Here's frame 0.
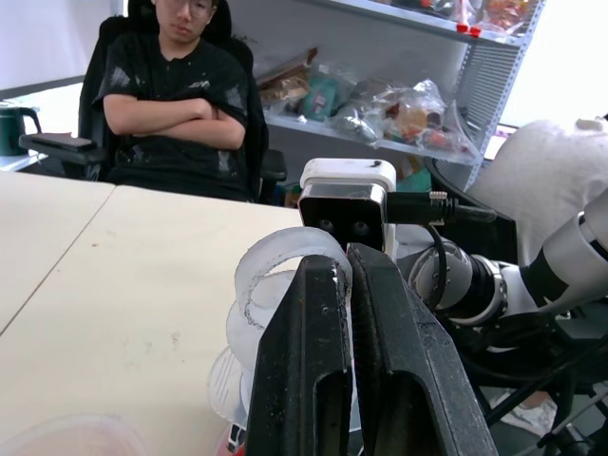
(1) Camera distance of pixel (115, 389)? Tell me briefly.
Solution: I'd estimate 30.0 centimetres.
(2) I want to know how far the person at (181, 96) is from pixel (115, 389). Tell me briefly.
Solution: The distance is about 94.1 centimetres.
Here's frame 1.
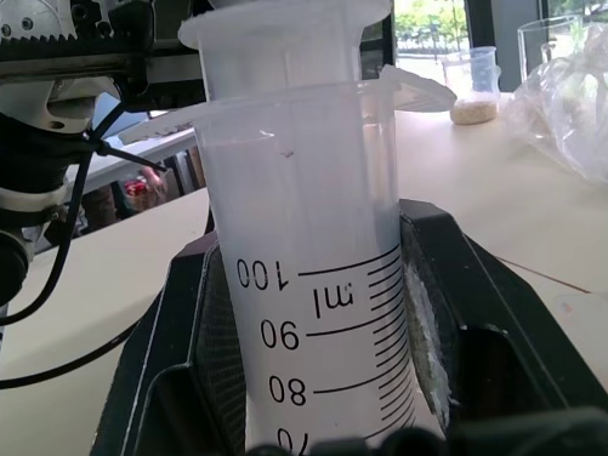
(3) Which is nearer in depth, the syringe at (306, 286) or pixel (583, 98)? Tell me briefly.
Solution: The syringe at (306, 286), I think.
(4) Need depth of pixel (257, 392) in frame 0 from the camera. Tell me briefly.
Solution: I'd estimate 6.0 centimetres.
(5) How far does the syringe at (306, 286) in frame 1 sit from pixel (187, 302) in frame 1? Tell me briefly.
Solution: 1.8 centimetres or so.
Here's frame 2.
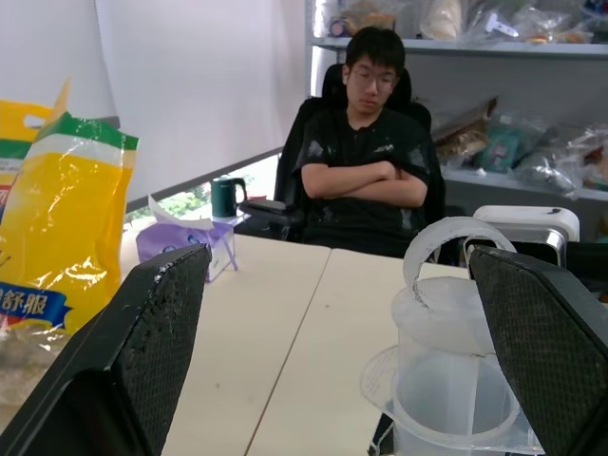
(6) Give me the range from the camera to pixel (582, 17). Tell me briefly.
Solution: I'd say 116.5 centimetres.
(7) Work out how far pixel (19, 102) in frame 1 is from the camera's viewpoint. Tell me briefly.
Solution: Around 21.3 centimetres.
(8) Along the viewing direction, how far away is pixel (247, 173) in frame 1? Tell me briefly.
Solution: Pixel (247, 173) in frame 1 sits about 7.2 centimetres away.
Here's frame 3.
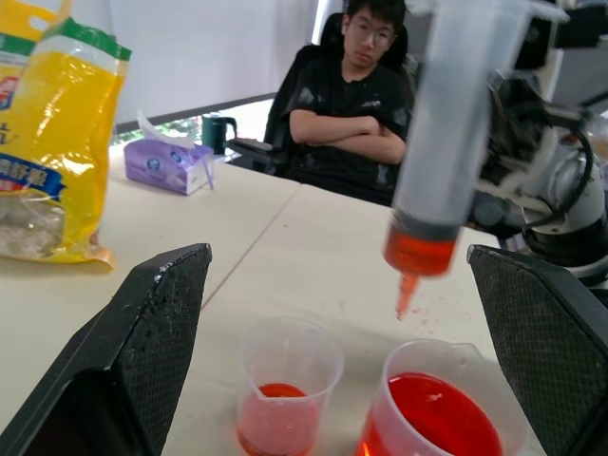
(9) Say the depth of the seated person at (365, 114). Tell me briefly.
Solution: It's about 119.1 centimetres away.
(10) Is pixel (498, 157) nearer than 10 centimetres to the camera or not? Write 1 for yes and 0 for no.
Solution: 0
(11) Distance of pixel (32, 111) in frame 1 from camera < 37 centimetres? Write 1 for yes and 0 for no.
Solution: 1
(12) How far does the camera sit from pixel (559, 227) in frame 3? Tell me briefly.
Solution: It's 30.6 centimetres away.
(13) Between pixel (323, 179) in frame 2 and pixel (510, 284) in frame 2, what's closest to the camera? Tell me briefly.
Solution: That would be pixel (510, 284) in frame 2.
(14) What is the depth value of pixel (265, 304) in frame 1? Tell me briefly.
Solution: Its depth is about 7.7 centimetres.
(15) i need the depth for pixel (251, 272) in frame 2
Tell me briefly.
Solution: Somewhere near 59.3 centimetres.
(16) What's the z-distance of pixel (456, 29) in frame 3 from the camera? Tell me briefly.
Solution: About 16.7 centimetres from the camera.
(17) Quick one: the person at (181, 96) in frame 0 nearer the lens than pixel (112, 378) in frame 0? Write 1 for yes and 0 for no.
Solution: 0
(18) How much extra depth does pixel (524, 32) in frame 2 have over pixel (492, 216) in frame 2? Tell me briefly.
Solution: 102.1 centimetres more distance.
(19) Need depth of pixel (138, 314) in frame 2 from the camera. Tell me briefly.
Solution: Pixel (138, 314) in frame 2 sits about 6.4 centimetres away.
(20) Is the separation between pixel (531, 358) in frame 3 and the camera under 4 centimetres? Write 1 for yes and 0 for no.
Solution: 0
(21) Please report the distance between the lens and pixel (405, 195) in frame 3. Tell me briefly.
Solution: I'd estimate 20.0 centimetres.
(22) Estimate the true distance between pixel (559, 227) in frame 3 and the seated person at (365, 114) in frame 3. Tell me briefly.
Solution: About 96.0 centimetres.
